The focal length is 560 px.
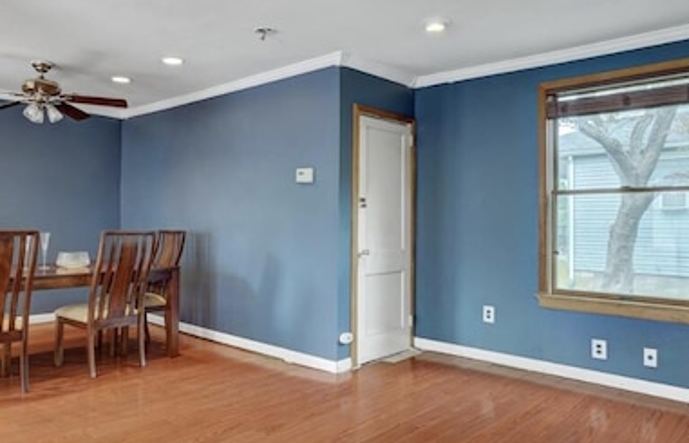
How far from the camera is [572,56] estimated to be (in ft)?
13.3

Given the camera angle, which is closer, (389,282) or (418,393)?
(418,393)

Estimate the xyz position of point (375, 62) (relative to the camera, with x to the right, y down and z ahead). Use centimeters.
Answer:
(22, -121, 428)

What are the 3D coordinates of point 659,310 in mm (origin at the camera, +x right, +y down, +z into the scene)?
(1972, 562, 3695)

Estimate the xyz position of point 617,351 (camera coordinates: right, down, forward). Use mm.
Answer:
(1804, 870, 3870)

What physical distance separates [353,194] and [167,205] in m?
2.27

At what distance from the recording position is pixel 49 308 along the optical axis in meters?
5.45

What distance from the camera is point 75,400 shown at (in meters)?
3.24

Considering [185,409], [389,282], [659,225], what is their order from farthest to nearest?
[389,282]
[659,225]
[185,409]

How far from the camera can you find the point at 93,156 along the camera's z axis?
5.82 metres

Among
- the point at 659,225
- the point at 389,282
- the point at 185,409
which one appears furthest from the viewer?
the point at 389,282

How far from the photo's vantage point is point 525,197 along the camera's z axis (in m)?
4.24

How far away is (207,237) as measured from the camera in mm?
5060

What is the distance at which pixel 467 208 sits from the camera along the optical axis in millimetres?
4523

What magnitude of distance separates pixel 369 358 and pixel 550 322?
1349mm

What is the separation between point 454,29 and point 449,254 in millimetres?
1801

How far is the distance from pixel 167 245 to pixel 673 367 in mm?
3577

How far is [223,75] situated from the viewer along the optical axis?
458 cm

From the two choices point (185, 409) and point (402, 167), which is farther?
point (402, 167)

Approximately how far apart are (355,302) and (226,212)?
1483 mm

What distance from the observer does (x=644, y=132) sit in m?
3.81

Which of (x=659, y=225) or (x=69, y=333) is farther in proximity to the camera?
(x=69, y=333)

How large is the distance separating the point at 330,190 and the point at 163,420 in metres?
1.95
